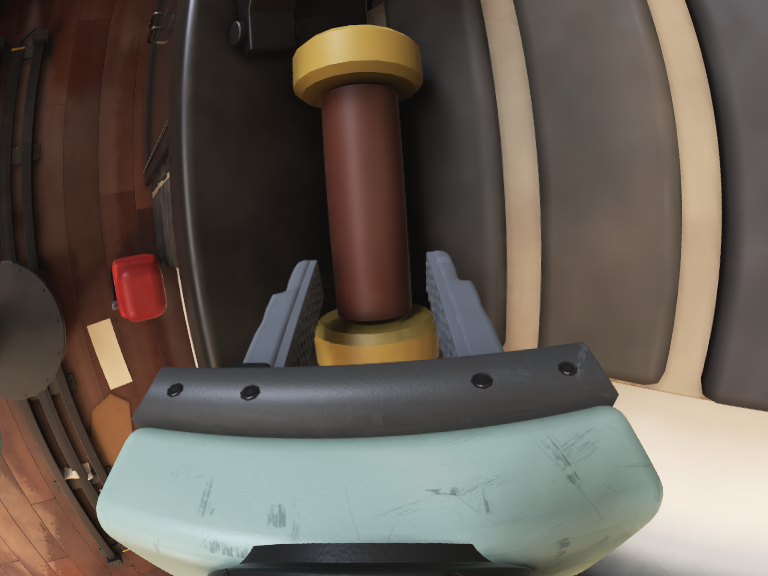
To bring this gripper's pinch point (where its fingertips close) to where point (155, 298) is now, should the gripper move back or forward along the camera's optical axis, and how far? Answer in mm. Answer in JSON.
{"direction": "forward", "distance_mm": 589}

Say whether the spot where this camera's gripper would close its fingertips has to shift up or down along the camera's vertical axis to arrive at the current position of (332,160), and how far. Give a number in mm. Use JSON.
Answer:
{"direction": "up", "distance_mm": 54}

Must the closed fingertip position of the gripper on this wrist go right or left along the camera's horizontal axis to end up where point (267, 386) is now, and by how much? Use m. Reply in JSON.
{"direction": "left", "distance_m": 0.021}

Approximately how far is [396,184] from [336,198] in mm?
29

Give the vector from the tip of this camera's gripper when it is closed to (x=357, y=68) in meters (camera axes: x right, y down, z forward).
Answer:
(-0.007, -0.090, -0.032)

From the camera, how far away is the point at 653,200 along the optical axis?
110 mm

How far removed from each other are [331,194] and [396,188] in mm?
31

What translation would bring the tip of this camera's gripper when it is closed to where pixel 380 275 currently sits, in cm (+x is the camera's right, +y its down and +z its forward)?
(0.3, 0.1, -0.1)

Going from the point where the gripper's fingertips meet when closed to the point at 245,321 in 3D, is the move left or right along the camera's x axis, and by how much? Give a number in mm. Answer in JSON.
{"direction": "left", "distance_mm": 66}

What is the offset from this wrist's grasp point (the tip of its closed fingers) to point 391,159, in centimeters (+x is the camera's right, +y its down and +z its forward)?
(0.9, -5.4, -0.7)

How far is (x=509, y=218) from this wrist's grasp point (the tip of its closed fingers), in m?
0.08

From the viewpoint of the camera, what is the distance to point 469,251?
181 millimetres

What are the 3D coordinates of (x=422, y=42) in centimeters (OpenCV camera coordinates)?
(2.3, -14.4, 16.9)

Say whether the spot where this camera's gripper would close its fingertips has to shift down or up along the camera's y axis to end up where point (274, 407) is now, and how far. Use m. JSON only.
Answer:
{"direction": "down", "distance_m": 0.031}

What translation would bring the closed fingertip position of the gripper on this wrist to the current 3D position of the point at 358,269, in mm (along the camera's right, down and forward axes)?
(-7, -2, -1)

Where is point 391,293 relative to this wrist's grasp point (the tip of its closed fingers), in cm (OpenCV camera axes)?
(0.9, 0.9, 0.3)

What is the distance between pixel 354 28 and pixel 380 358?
0.496ft

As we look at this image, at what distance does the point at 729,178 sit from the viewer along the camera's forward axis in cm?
8.3

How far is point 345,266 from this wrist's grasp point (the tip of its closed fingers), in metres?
0.01

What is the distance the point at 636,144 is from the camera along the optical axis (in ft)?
0.36
